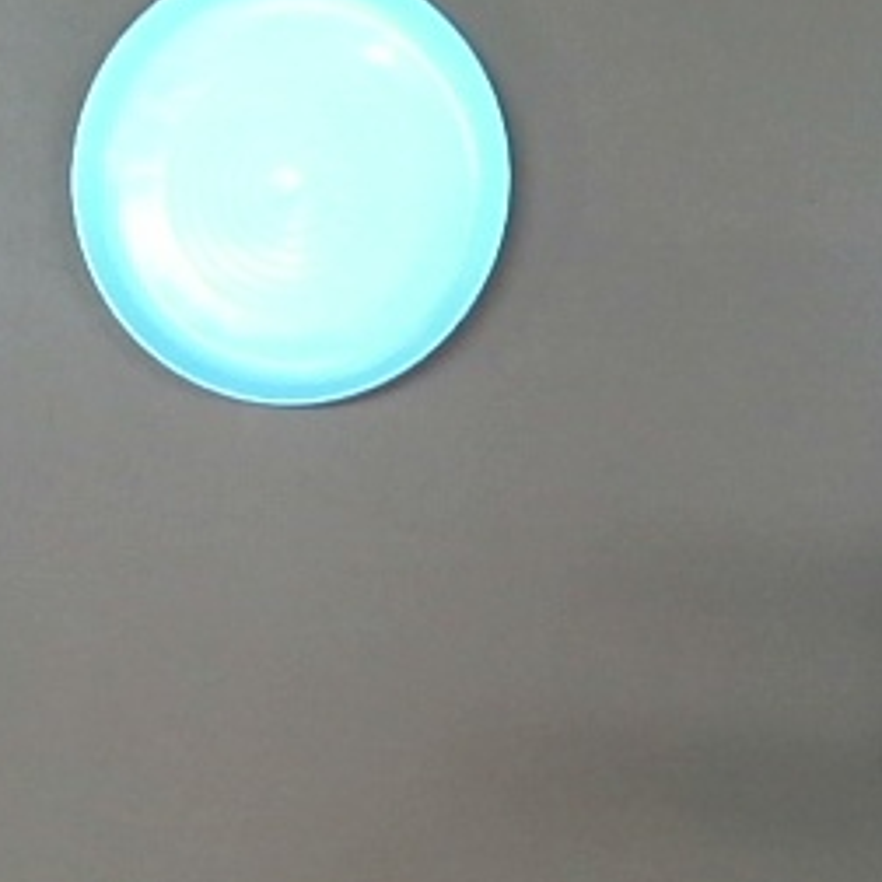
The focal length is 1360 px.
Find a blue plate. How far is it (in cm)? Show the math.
Location: (292, 176)
Endpoints: (71, 180), (509, 180)
Apparent size = 509 − 71 = 438 px
Actual size ≈ 18.5 cm
Distance = focal length × actual size / apparent size = 1360 × 18.5 / 438 = 57.4 cm
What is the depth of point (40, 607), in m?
0.619
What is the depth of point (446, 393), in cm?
59.4
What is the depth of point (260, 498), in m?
0.606
